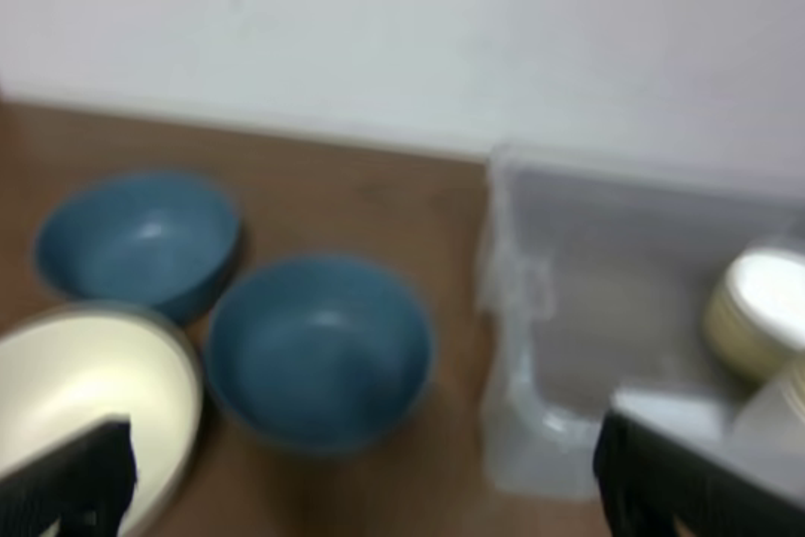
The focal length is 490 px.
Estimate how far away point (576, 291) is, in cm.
47.2
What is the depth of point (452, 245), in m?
0.510
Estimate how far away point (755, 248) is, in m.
0.433
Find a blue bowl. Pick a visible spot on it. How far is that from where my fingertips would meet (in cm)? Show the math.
Where the fingertips would meet: pixel (351, 441), depth ≈ 9.5 cm
Blue bowl: pixel (319, 343), depth ≈ 42.3 cm
Ahead = object depth - fingertip depth = 42.3 - 9.5 = 32.8 cm
Right of the fingertips ≈ -3.1 cm
Down from the fingertips ≈ 3.1 cm
Straight-line distance = √(ahead² + right² + down²) = √(32.8² + (-3.1)² + 3.1²) = 33.1 cm
